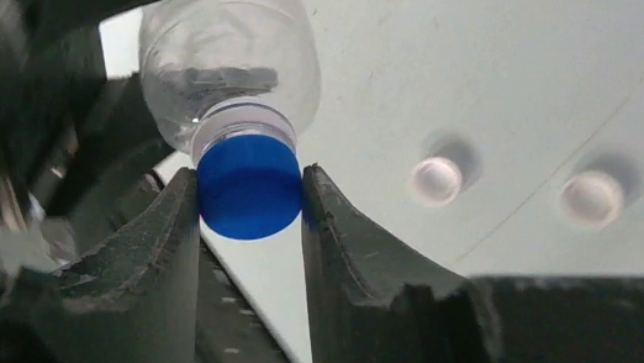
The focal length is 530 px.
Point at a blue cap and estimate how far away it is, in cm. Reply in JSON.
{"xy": [248, 172], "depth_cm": 13.4}
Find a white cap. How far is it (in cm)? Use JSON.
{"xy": [437, 179], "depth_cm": 35.4}
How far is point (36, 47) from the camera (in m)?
0.145
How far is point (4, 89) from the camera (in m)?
0.150
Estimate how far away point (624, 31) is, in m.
0.314
